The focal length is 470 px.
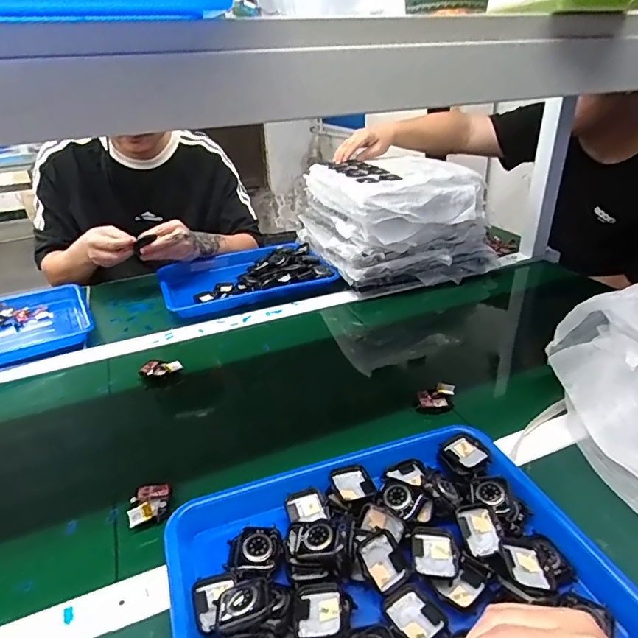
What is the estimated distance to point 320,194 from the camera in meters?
0.963

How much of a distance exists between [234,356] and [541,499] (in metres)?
0.957

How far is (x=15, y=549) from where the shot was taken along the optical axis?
1.433 feet

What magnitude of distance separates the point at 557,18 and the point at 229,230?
826 mm

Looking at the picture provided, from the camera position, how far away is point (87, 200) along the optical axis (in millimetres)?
1018

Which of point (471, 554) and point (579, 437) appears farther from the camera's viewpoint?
point (579, 437)

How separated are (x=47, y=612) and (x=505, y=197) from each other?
4.541 ft

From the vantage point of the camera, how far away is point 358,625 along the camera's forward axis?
1.147 ft

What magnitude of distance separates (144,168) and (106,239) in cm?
30.5

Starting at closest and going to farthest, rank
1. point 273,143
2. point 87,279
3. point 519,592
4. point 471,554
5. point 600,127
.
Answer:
point 519,592 < point 471,554 < point 600,127 < point 87,279 < point 273,143

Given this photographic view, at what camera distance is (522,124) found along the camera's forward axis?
0.900 meters

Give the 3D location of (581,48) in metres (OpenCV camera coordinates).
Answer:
(0.214, -0.220, 0.381)

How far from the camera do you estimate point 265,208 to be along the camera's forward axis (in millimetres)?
2633

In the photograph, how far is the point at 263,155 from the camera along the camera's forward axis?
2.596 meters

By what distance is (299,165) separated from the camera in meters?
2.586

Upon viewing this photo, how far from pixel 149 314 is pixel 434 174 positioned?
0.564 m

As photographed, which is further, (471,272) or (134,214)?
(134,214)

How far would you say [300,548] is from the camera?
38.6 centimetres

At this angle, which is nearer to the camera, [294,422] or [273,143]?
[294,422]

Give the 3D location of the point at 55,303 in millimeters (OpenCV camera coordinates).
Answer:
(-490, -28, 872)

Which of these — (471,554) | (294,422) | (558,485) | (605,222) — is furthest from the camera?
(294,422)

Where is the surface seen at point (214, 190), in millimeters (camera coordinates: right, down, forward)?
(-247, -302, 1101)

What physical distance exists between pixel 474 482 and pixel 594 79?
37.3 centimetres
